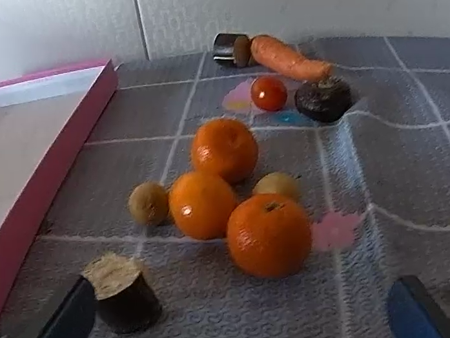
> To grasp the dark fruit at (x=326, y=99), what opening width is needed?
roughly 1.7 inches
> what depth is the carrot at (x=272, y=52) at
About 14.3 inches from the camera.
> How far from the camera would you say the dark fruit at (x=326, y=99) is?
Close to 11.1 inches.
